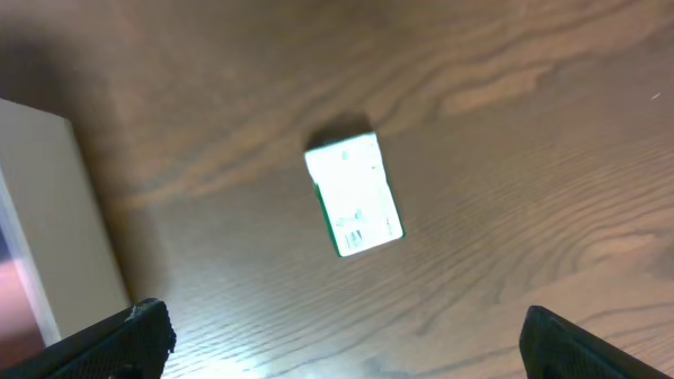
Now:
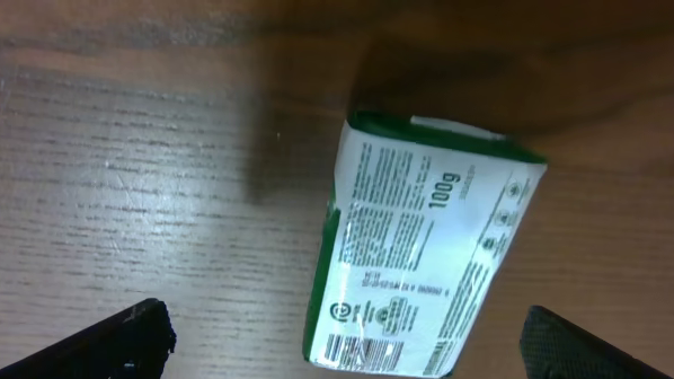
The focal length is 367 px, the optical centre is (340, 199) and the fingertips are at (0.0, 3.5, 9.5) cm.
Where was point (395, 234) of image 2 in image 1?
[339, 179]
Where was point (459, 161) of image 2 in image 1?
[344, 145]
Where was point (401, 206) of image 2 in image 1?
[335, 168]
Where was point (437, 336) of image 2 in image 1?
[383, 215]
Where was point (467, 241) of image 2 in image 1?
[365, 169]
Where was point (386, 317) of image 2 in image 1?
[358, 216]
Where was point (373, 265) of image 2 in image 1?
[339, 196]
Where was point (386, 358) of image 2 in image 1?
[370, 236]
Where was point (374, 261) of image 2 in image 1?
[338, 193]
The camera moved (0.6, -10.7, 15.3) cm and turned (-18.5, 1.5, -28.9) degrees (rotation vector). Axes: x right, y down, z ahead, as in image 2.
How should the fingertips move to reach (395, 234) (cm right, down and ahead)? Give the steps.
Same point in image 1: (339, 179)
Lens distortion: small
With the camera's turn undone = (339, 179) rotated by (18.5, -1.5, 28.9) degrees = (371, 59)
Parallax in y = 59 - 234 = -175 px
Pixels from centre = 59 - 199 = -140 px
Depth = (focal length × move down - pixels from centre × move ahead) / parallax = (367 × (-10.7) - (-140) × 15.3) / (-175) = (-3926.9 - (-2142)) / (-175) = -1784.9 / (-175) = 10.2 cm
Right of the camera = (x - centre x) × depth / focal length = (395 - 340) × 10.2 / 367 = 1.5 cm
Down from the camera = (y - centre y) × depth / focal length = (234 - 199) × 10.2 / 367 = 1.0 cm
Offset = (right, down, depth) - fingertips = (1.5, 1.0, 10.2) - (0.0, 3.5, 9.5) = (1.5, -2.5, 0.7) cm
Between the fingers? no
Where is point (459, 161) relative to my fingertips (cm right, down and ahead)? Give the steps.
Same point in image 1: (344, 145)
Lens distortion: small
With the camera's turn undone = (344, 145) rotated by (18.5, -1.5, 28.9) degrees = (394, 26)
Parallax in y = 26 - 161 = -135 px
Pixels from centre = 26 - 199 = -173 px
Depth = (focal length × move down - pixels from centre × move ahead) / parallax = (367 × (-10.7) - (-173) × 15.3) / (-135) = (-3926.9 - (-2646.9)) / (-135) = -1280 / (-135) = 9.5 cm
Right of the camera = (x - centre x) × depth / focal length = (459 - 340) × 9.5 / 367 = 3.1 cm
Down from the camera = (y - centre y) × depth / focal length = (161 - 199) × 9.5 / 367 = -1.0 cm
Offset = (right, down, depth) - fingertips = (3.1, -1.0, 9.5) - (0.0, 3.5, 9.5) = (3.1, -4.5, 0.0) cm
Between the fingers? no
